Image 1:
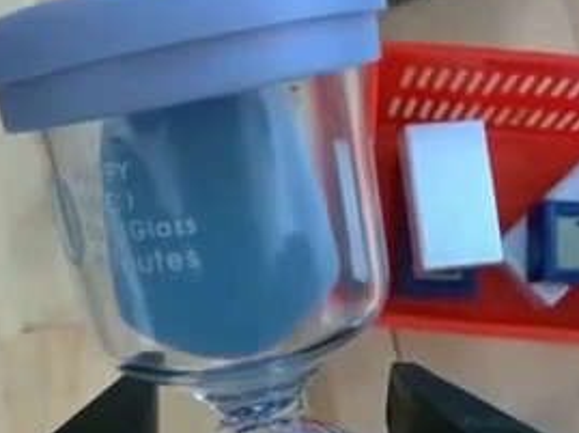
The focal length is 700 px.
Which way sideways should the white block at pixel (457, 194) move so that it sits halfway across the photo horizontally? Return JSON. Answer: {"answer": "left"}
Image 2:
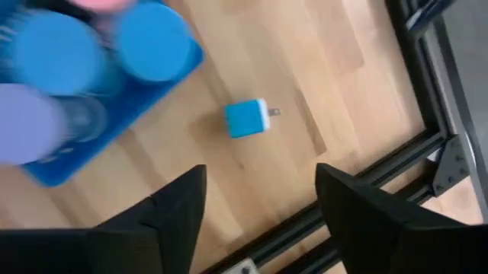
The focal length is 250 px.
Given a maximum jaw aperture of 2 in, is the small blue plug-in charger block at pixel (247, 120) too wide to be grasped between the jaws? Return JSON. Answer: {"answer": false}
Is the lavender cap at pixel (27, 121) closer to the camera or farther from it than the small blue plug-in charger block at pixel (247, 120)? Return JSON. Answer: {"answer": "closer"}
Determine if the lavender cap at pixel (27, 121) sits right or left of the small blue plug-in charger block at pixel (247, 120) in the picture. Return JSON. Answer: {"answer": "left"}
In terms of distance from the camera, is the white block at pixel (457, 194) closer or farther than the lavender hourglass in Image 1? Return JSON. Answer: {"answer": "farther"}
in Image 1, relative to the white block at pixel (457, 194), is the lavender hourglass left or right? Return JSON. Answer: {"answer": "left"}
